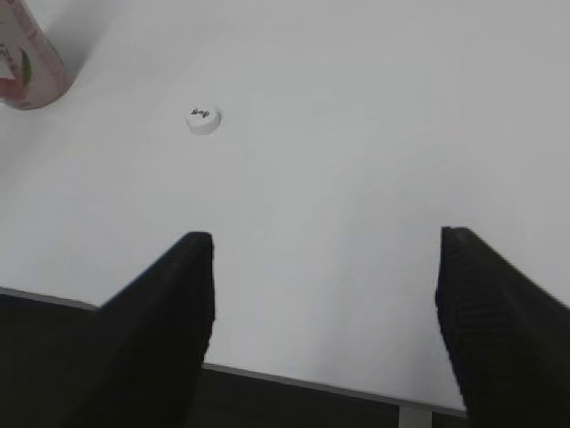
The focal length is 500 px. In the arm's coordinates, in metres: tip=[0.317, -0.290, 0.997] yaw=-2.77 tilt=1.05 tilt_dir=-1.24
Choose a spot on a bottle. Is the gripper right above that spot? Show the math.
Bottle: at (35, 79)
Going straight down, the gripper lands at: (298, 426)
Error right in the image ~ -0.233 m
Error up in the image ~ 0.271 m
Image right, in the arm's axes = (cos(yaw), sin(yaw)) = (cos(-2.77), sin(-2.77)) = (-0.932, -0.363)
Image up, in the arm's axes = (-sin(yaw), cos(yaw)) = (0.363, -0.932)
Move = error right * image right + error up * image up = -0.233 * (-0.932, -0.363) + 0.271 * (0.363, -0.932) = (0.316, -0.168) m
Target = tip + move = (0.317, -0.290) + (0.316, -0.168) = (0.633, -0.458) m
Length of the move = sqrt(0.316**2 + (-0.168)**2) = 0.358 m
Lined up (within 0.02 m)? 0.358 >= 0.02, so no
